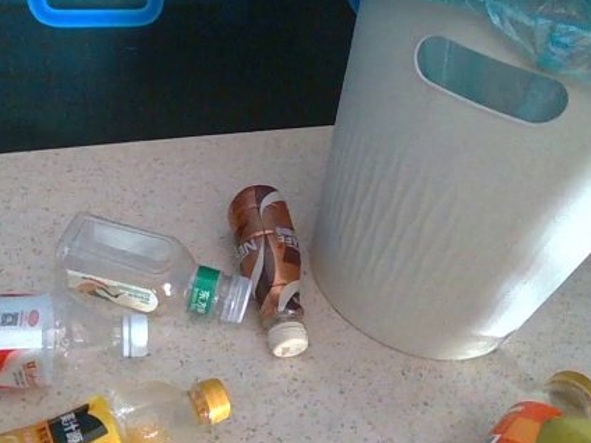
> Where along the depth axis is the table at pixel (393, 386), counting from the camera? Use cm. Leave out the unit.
46.2
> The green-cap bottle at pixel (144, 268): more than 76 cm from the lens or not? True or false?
False.
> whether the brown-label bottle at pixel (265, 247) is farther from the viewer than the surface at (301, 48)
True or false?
False.
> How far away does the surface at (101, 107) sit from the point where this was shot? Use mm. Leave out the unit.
605
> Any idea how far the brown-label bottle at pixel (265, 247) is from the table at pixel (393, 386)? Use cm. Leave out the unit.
16.2
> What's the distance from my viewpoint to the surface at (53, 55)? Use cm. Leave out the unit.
54.6
